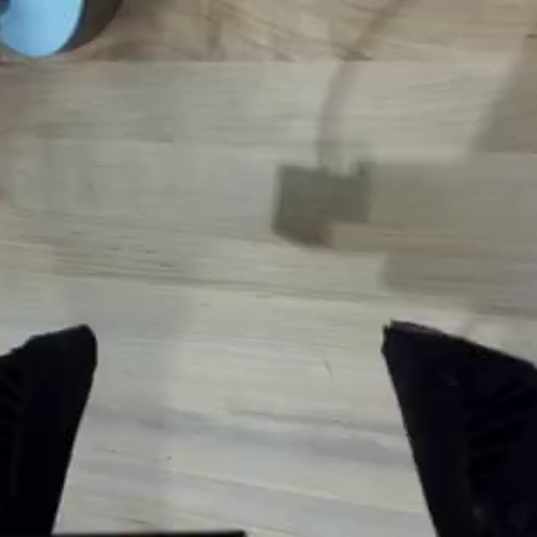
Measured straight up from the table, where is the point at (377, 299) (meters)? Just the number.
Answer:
0.000
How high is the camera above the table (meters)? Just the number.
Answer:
0.361
